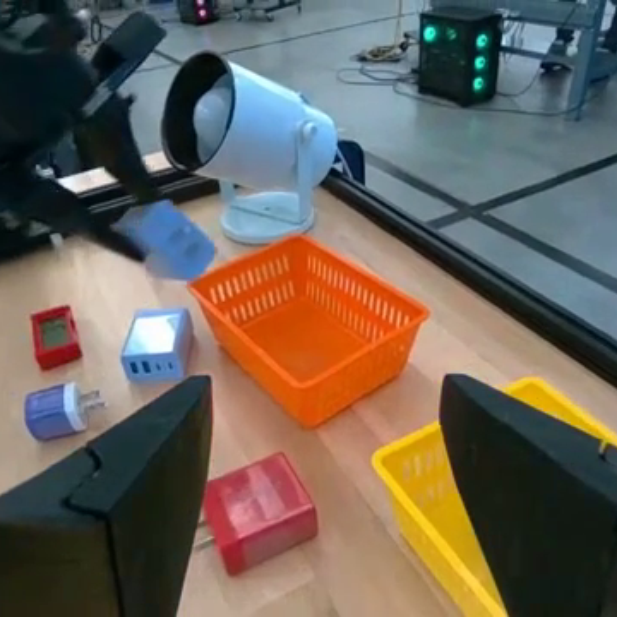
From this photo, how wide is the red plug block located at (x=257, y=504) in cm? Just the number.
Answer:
5.4
